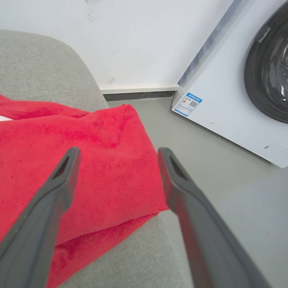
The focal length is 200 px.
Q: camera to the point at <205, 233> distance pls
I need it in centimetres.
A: ~6.7 cm
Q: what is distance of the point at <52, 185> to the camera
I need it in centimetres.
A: ~7.6 cm
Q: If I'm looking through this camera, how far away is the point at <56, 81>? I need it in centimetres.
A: ~28.8 cm
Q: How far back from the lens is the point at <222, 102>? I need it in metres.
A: ~0.918 m
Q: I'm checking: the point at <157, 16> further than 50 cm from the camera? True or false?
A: true
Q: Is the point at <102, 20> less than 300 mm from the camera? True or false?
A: false
